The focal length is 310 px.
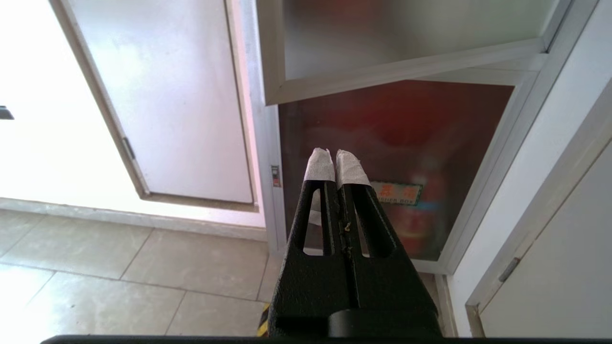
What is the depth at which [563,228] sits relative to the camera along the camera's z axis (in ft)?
2.02

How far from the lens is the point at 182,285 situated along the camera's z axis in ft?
4.18

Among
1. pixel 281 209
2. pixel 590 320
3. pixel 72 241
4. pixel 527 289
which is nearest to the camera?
pixel 590 320

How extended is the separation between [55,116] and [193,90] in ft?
1.93

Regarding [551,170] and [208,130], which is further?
[208,130]

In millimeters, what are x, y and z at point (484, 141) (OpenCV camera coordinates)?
(450, -83, 778)

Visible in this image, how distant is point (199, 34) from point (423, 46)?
2.326ft

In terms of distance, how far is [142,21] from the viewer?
934 millimetres

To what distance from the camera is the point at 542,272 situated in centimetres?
66.9

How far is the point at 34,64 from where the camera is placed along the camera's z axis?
1044 mm

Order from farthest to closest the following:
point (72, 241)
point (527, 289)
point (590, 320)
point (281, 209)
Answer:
point (72, 241)
point (281, 209)
point (527, 289)
point (590, 320)

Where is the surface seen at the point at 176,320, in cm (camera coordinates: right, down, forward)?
(-49.1, 55.3, 115.9)

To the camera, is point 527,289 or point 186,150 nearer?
point 527,289

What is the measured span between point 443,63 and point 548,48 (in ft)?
0.82

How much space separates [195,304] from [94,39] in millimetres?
1005

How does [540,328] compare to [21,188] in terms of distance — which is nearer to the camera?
[540,328]

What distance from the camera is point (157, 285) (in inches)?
50.13

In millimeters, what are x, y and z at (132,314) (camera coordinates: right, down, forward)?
(-669, 537, 1179)

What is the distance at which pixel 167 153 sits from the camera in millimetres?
1257

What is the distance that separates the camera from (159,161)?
129.2 centimetres

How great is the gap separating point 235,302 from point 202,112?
0.74m

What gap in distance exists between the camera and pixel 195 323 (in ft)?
3.79

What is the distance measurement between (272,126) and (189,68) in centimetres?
39.7
